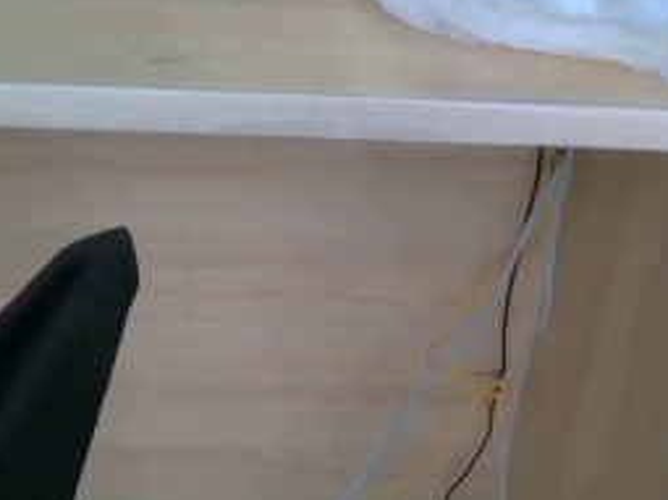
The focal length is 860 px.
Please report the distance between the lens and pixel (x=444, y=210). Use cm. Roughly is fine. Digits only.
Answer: 95
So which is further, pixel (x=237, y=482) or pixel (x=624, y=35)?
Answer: pixel (x=237, y=482)
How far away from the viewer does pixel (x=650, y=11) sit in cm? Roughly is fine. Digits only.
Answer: 32
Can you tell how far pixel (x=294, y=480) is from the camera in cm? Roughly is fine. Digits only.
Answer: 122
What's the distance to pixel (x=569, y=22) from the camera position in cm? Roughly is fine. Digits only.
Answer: 35
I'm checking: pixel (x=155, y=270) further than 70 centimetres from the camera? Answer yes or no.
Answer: Yes.
